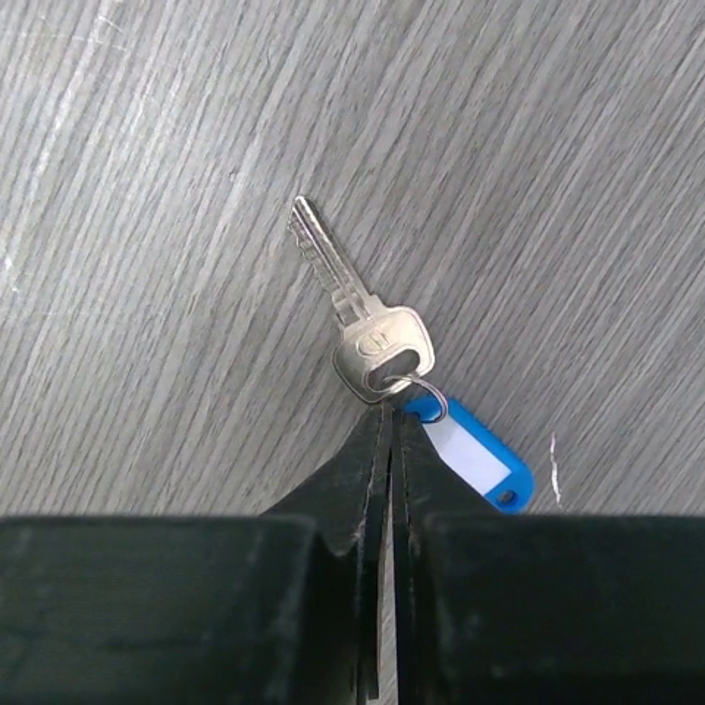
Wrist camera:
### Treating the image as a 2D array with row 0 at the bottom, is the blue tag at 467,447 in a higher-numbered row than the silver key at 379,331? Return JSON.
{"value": "no"}

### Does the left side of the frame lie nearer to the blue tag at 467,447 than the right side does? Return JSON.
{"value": "no"}

